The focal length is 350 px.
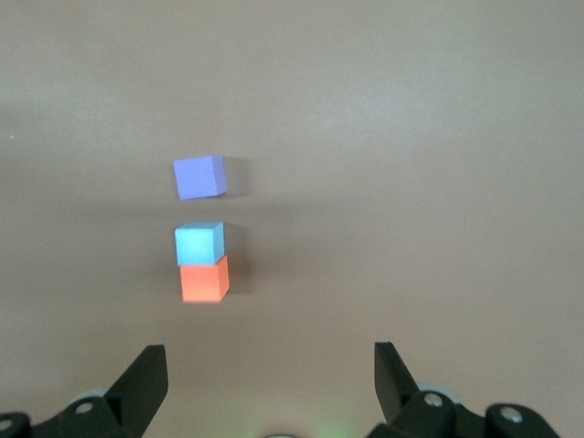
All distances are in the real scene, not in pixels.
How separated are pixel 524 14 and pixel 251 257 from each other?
0.562m

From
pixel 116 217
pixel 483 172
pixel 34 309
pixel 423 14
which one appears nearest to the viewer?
pixel 423 14

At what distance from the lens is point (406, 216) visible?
1.919 feet

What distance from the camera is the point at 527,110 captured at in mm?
539

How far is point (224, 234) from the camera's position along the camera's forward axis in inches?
24.11

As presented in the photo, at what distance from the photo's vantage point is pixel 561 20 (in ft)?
1.677

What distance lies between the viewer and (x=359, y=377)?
0.652m

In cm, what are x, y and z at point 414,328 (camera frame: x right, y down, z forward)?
(21.4, 19.1, 62.4)

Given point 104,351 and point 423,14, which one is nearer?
point 423,14

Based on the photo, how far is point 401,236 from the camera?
592 millimetres

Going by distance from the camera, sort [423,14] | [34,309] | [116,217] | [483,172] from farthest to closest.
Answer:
[34,309] → [116,217] → [483,172] → [423,14]

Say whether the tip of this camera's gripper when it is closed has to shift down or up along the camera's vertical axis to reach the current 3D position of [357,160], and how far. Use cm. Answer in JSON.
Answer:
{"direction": "up", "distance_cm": 15.7}

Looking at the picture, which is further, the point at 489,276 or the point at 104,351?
the point at 104,351

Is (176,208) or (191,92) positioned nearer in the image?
(191,92)

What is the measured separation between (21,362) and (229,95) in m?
0.662

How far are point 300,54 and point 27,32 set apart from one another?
0.440 meters

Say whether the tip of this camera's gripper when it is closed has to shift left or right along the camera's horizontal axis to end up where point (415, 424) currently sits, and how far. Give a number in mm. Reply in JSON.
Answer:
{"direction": "right", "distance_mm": 43}

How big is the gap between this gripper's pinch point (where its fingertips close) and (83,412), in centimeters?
8.1

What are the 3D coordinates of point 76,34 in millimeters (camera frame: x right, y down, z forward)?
(-348, -297, 558)

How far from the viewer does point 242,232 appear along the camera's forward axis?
0.609 m

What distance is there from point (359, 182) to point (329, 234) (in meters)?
0.099

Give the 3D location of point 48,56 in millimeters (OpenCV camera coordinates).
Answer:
(-398, -267, 568)

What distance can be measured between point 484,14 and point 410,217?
0.320m

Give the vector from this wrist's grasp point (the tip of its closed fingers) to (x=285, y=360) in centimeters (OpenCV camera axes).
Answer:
(-0.6, 20.1, 49.1)

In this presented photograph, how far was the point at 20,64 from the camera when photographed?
57.3 cm

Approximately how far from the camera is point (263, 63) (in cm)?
54.9

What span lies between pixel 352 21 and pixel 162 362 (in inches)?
21.43
